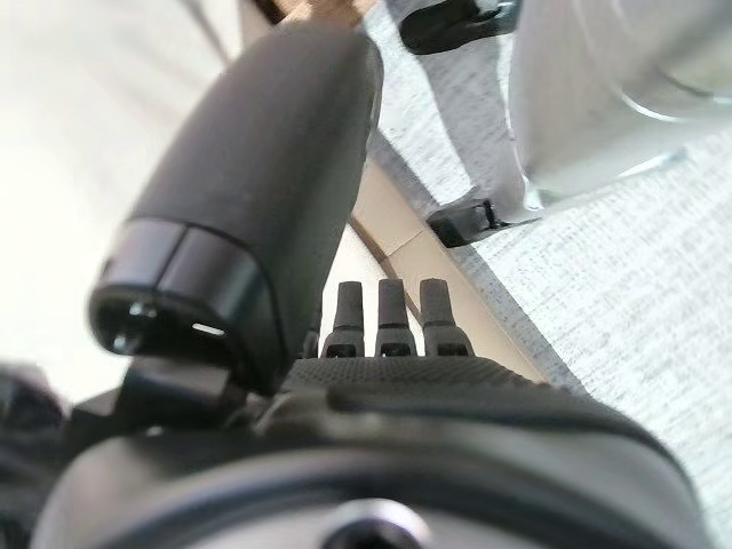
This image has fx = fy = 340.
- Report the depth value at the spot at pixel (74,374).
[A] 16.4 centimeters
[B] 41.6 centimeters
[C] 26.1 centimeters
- [C] 26.1 centimeters
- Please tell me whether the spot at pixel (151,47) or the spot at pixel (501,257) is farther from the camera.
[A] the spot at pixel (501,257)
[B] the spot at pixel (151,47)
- [A] the spot at pixel (501,257)
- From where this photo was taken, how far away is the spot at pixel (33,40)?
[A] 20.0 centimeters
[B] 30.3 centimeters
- [B] 30.3 centimeters
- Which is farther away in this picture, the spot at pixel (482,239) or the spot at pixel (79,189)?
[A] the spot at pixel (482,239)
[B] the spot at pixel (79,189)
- [A] the spot at pixel (482,239)
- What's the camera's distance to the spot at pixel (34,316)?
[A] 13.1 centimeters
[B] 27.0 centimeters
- [B] 27.0 centimeters
